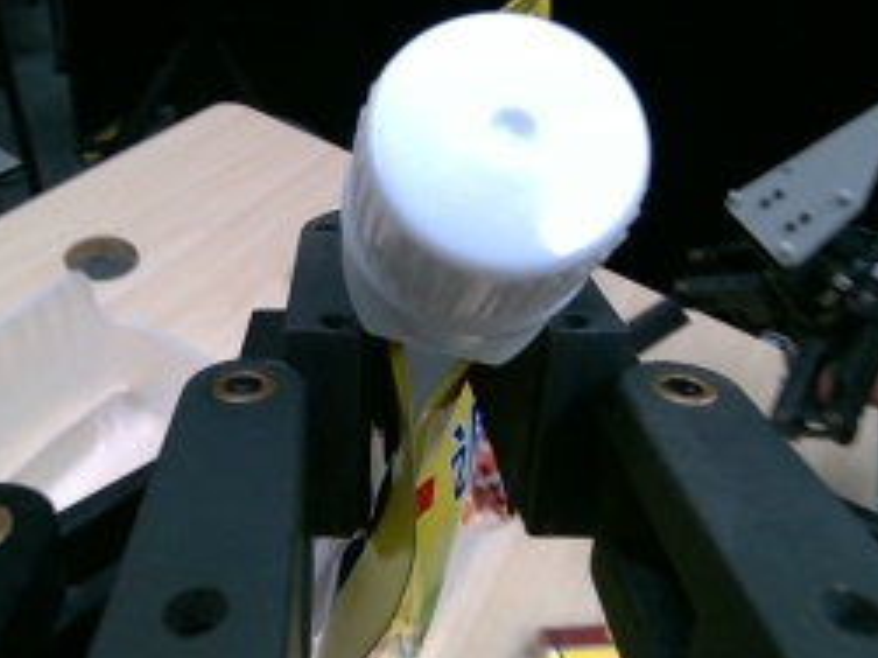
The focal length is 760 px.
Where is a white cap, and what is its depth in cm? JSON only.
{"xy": [498, 180], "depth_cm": 6.5}
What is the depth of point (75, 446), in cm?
40.7
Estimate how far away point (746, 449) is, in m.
0.07
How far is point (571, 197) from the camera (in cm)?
6.5
